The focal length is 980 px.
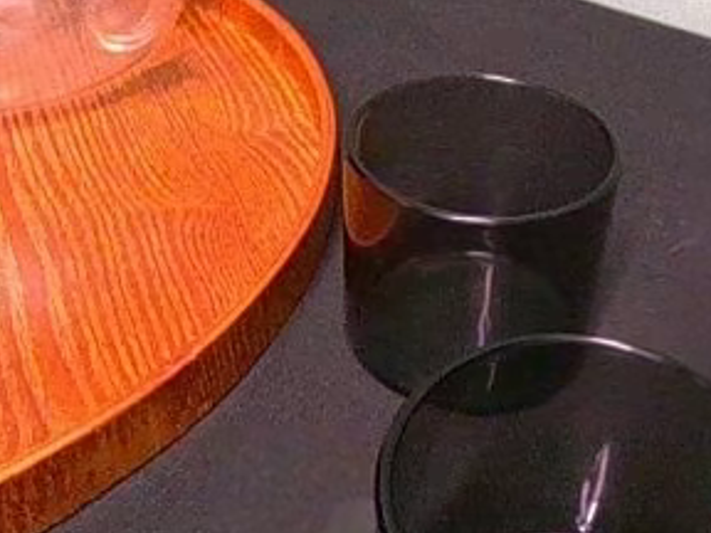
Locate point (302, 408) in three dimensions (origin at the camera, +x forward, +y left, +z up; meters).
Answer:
(0.240, 0.012, -0.034)

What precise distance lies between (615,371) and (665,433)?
1.5 cm

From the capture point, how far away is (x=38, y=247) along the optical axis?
281 millimetres

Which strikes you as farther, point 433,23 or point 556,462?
point 433,23

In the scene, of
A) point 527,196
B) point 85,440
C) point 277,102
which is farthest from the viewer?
point 277,102

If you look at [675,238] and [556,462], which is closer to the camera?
[556,462]

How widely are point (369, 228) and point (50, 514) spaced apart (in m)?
0.09

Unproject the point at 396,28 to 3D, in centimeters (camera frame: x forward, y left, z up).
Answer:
(40.3, -1.7, 9.9)

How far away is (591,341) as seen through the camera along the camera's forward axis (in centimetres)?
17.4

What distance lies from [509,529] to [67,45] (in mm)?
208

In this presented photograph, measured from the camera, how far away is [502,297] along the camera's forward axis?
8.42 inches

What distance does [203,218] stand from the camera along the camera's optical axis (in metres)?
0.29

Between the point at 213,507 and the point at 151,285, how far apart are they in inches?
2.88

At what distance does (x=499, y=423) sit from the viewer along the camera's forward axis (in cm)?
18.2

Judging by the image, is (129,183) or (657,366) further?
(129,183)

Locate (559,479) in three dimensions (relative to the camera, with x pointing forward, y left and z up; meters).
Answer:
(0.188, -0.040, -0.042)

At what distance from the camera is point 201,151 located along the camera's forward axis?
0.32m

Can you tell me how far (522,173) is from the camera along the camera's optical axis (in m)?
0.26

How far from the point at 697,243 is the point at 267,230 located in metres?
0.13

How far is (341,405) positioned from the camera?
0.24 m

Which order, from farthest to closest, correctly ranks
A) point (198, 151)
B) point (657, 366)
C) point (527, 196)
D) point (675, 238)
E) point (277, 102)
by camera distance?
point (277, 102) → point (198, 151) → point (675, 238) → point (527, 196) → point (657, 366)

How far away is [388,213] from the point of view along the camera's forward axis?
210mm
